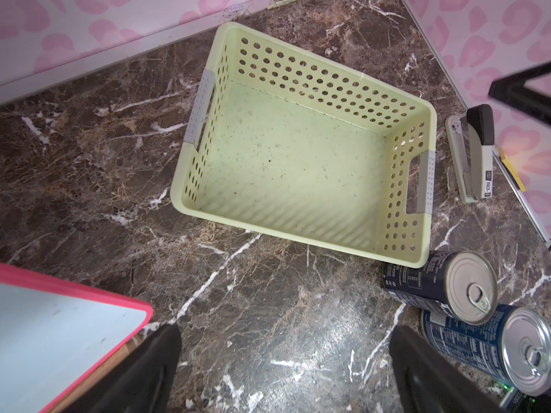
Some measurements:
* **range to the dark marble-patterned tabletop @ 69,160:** 11.2 in
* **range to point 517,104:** 7.8 in
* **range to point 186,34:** 13.4 in
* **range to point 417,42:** 17.1 in
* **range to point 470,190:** 15.4 in
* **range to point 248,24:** 14.3 in
